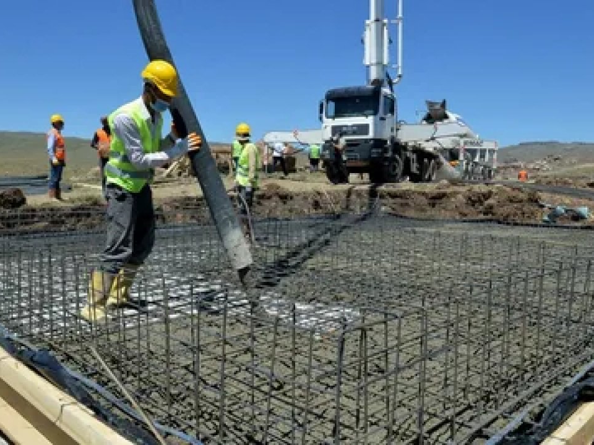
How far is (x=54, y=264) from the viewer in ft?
16.8

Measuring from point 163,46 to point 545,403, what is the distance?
3169 millimetres

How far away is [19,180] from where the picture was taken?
672 inches

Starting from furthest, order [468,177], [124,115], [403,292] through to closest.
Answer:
[468,177], [403,292], [124,115]

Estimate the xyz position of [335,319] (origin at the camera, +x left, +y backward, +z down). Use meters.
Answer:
(-0.15, -2.26, 0.39)

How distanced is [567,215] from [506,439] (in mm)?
10764

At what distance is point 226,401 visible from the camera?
2.53m

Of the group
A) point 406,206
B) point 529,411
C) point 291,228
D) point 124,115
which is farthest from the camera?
point 406,206

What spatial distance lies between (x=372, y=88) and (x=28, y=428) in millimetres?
12468

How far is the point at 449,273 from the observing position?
5286 millimetres

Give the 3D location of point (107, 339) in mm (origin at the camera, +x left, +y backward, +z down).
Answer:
(931, -2794, 574)

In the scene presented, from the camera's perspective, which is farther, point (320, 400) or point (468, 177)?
point (468, 177)

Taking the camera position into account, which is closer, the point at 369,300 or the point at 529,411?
the point at 529,411

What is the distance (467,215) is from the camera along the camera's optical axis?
38.8ft

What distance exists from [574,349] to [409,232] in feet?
14.3

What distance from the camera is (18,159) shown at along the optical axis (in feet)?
164

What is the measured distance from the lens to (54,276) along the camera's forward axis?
4.88m

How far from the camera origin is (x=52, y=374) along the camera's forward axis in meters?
2.54

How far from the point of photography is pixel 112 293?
3.58 m

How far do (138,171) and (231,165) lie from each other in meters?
15.7

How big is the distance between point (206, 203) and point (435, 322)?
183 centimetres

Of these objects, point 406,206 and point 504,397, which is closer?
point 504,397

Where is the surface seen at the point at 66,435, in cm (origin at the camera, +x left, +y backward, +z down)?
(90, -223, 84)
